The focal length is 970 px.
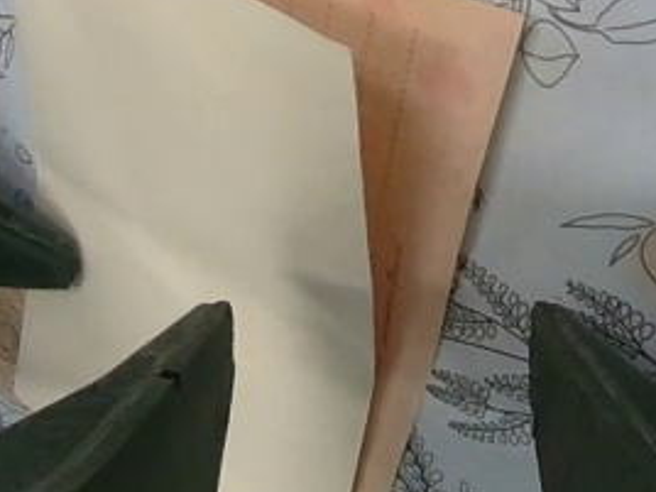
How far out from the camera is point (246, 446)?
0.209 m

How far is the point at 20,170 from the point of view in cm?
23.1

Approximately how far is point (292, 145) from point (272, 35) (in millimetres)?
20

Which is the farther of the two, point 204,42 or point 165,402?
point 204,42

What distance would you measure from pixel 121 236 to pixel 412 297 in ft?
0.250

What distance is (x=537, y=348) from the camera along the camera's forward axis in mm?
141

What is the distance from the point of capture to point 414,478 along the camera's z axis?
18.2 centimetres

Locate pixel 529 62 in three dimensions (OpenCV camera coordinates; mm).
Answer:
(31, -28, 143)

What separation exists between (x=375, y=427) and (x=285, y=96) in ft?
0.211

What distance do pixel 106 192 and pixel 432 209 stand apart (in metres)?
0.083

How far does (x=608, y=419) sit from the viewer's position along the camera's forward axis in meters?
0.098

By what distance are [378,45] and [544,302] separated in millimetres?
50

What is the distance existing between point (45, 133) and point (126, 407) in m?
0.130

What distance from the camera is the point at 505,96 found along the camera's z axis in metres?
0.147

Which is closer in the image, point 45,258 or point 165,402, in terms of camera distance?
point 165,402

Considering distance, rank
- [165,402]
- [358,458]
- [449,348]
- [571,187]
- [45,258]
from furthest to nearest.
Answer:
[45,258], [358,458], [449,348], [571,187], [165,402]

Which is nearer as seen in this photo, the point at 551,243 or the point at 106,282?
the point at 551,243

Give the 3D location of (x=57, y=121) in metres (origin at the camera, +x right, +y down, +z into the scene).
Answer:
(-0.059, -0.028, 0.213)

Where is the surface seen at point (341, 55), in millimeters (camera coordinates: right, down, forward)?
(2, -32, 158)

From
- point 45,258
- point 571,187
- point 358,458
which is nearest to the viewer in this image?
point 571,187

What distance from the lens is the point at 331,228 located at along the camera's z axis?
0.174 meters

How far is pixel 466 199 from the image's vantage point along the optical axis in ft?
0.514

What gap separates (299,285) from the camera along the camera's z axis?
7.25 inches
